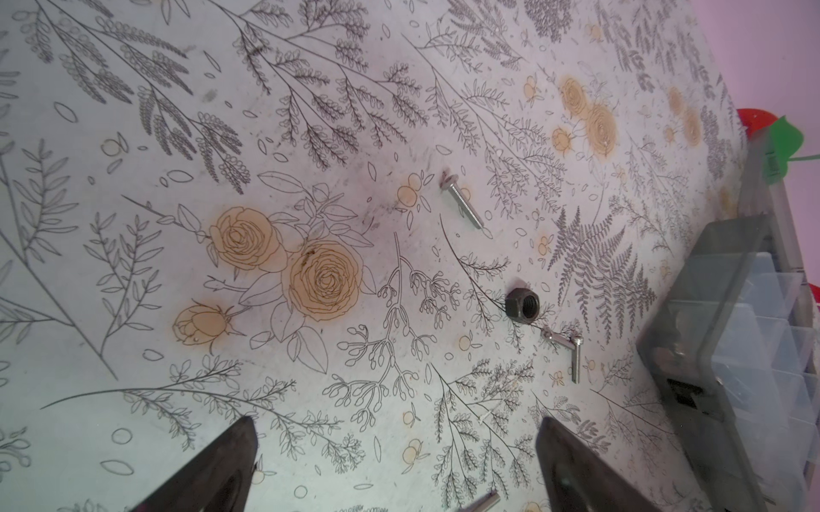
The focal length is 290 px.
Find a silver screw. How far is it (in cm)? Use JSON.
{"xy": [448, 185], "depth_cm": 17.3}
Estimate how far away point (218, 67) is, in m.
0.129
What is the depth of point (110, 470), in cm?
11.2
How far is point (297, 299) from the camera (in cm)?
14.2
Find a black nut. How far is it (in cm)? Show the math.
Location: (522, 304)
Edges: (505, 301), (539, 309)
Size in pixels = sqrt((539 - 505)**2 + (309 - 301)**2) = 35 px
True size ~ 2.5 cm
Depth = focal length * true size / size in pixels = 290 * 2.5 / 35 = 20.7 cm
